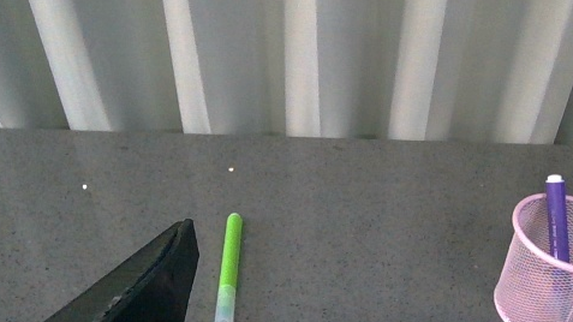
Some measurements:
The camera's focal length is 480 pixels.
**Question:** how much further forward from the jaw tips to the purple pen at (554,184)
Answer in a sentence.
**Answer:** Moving straight along its axis, the tool tip reaches the level of the purple pen at (554,184) after 24.8 cm.

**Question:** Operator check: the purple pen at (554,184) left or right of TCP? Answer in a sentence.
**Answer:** From the hand's current position, the purple pen at (554,184) is to the right.

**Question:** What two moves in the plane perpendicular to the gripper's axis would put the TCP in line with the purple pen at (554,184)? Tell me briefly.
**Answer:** The gripper should go 16.8 cm right and 16.1 cm down.

